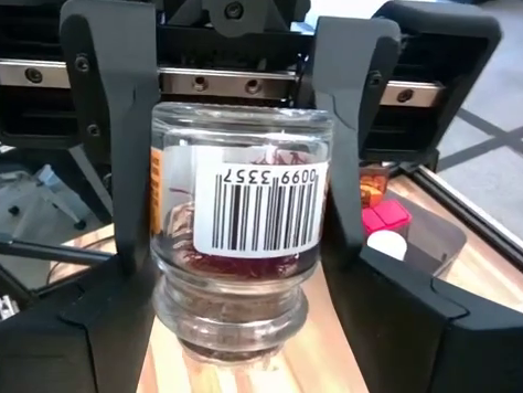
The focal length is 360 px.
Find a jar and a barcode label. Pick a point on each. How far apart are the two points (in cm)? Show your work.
Jar: pixel (241, 157), depth ≈ 7.3 cm
Barcode label: pixel (257, 200), depth ≈ 7.4 cm
Gap in the image plane ≈ 0.9 cm
Depth gap = 7.4 - 7.3 = 0.1 cm
Straight-line distance = √(gap in the image plane² + depth gap²) = √(0.9² + 0.1²) = 0.9 cm
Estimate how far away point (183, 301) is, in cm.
8.1
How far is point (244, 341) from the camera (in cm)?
8.0
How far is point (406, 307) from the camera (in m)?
0.068
